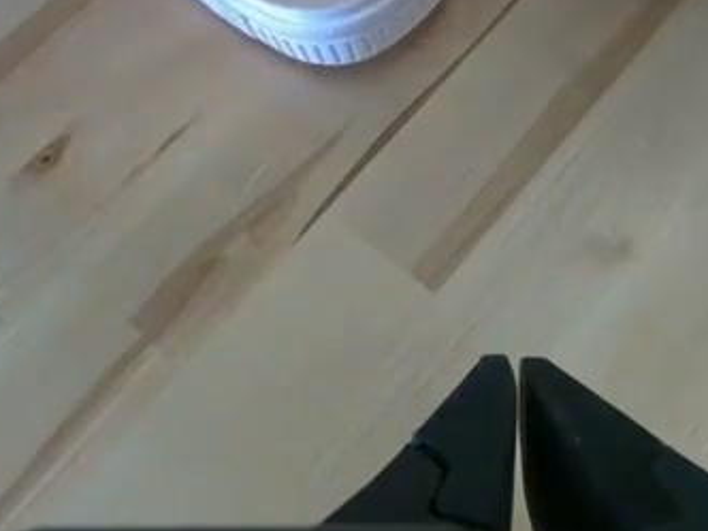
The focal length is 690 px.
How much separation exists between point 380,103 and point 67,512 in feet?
0.51

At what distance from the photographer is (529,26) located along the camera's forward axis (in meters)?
0.24

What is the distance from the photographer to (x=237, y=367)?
0.21 metres

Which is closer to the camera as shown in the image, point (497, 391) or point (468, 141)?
point (497, 391)

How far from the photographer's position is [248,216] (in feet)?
0.75

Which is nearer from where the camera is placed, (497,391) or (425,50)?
(497,391)

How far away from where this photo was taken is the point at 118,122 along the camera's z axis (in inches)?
9.68

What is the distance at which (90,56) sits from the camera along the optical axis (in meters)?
0.26

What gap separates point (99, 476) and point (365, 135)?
0.13 metres

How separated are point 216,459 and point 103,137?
0.12 m

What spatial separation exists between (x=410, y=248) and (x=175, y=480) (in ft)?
0.32

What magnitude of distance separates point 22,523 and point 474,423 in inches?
6.81

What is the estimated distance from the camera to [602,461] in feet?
0.22

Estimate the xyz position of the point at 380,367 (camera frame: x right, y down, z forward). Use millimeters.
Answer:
(9, 30, 207)

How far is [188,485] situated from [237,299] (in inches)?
2.18

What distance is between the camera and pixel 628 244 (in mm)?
210

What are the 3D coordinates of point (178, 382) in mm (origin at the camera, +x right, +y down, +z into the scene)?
(-51, 35, 213)

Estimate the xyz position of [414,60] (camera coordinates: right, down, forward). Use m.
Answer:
(0.022, -0.072, 0.241)

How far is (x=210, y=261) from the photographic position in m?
0.23

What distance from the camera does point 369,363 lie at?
0.21 meters
